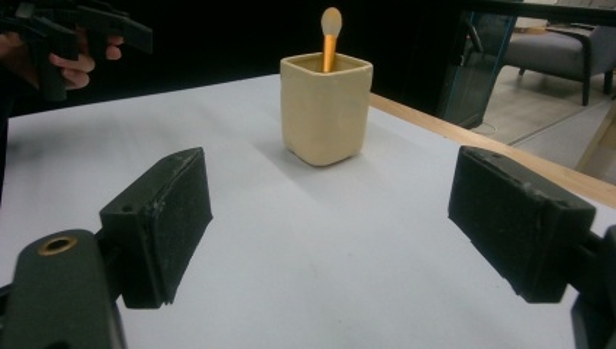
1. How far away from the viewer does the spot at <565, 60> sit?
Around 257.6 centimeters.
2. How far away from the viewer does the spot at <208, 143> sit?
Around 42.2 centimeters.
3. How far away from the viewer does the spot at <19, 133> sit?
Around 42.7 centimeters.
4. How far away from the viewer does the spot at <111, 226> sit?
Around 6.6 centimeters.
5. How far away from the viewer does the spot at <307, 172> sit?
Around 36.4 centimeters.
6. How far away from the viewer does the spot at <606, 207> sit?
Around 31.4 centimeters.
